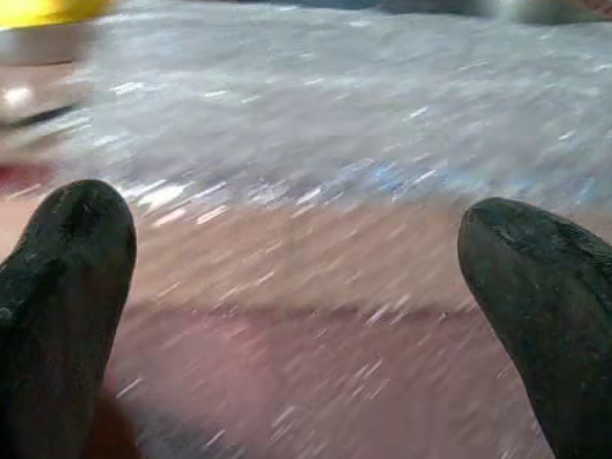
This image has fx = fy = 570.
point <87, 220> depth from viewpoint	8.4 cm.
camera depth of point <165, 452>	31.4 cm.
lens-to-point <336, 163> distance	23.0 cm.
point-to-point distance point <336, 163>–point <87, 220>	15.5 cm.
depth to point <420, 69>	28.4 cm.
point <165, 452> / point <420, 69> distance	24.9 cm.
